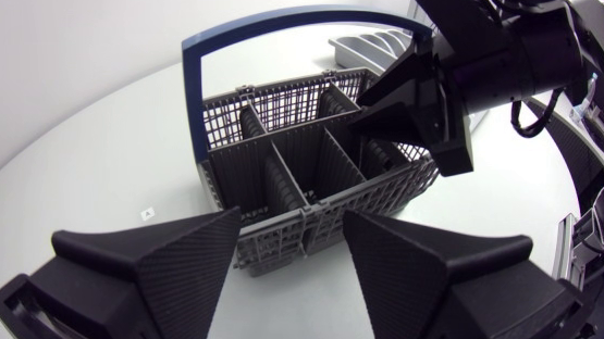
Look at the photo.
Operator: Find the depth of the surface at column 170, row 27. In centimeters, please.
Robot: 45.2
Operator: how far away is the surface at column 147, row 127 from the camera in this shot
In centimeters, please.
Robot: 36.1
Operator: I need to know which is nearer the camera, the surface at column 311, row 310 or the surface at column 189, row 76.
Robot: surface at column 189, row 76
Operator: Need the farther of the surface at column 395, row 39 and the surface at column 175, row 35 from the camera.
Robot: surface at column 395, row 39
Operator: How far away from the viewer does the surface at column 310, row 276 sit (centimeters)?
Robot: 24.0
